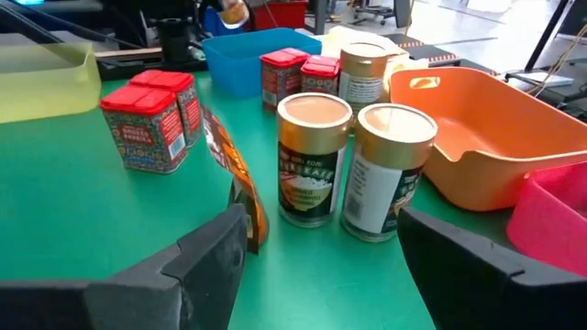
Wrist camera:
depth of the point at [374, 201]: around 23.2 centimetres
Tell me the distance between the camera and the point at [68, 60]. around 47.9 centimetres
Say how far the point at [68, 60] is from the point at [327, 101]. around 48.2 centimetres
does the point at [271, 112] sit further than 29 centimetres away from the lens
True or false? true
